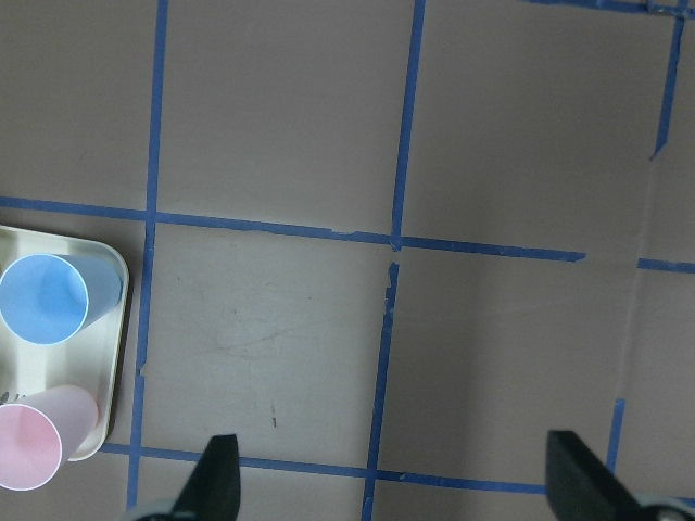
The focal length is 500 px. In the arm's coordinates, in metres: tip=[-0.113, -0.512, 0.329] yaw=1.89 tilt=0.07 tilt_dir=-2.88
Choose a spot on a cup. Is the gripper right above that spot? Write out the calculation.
Cup: pixel (61, 420)
Spot straight below the gripper: (365, 304)
Offset right in the image ≈ -0.269 m
Offset up in the image ≈ -0.088 m
Image right, in the arm's axes = (cos(yaw), sin(yaw)) = (cos(1.89), sin(1.89)) = (-0.314, 0.949)
Image up, in the arm's axes = (-sin(yaw), cos(yaw)) = (-0.949, -0.314)
Move = offset right × image right + offset up × image up = -0.269 × (-0.314, 0.949) + (-0.088) × (-0.949, -0.314) = (0.168, -0.228) m
New position = tip + move = (-0.113, -0.512) + (0.168, -0.228) = (0.055, -0.740) m
Length of the move = √(0.168² + (-0.228)²) = 0.283 m
Lined up (within 0.02 m)? 0.283 ≥ 0.02, so no
